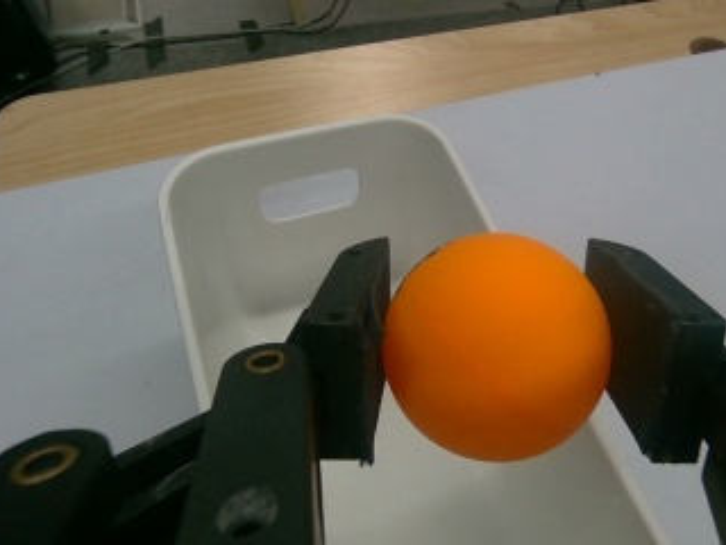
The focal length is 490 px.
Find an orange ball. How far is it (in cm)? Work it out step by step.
Location: (495, 321)
Endpoints: (384, 347), (609, 347)
Span in pixels = 609 - 384 = 225 px
Actual span ≈ 3.9 cm
Depth = focal length · actual span / span in pixels = 490 · 3.9 / 225 = 8.5 cm
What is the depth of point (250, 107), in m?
0.345
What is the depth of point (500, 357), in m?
0.078
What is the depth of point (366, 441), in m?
0.080
